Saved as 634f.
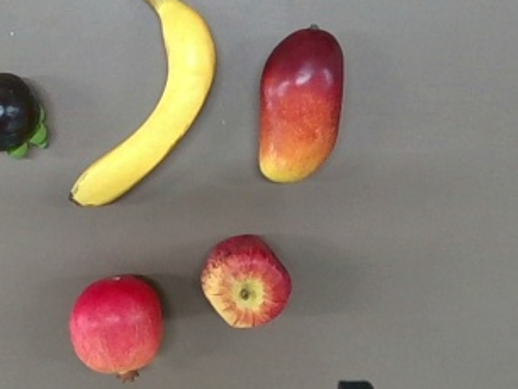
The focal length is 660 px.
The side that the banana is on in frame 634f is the left.
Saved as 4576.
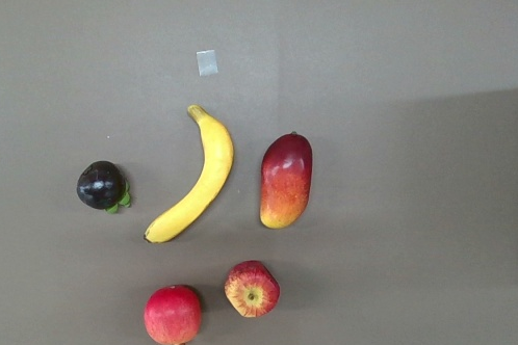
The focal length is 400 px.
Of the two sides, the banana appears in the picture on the left.
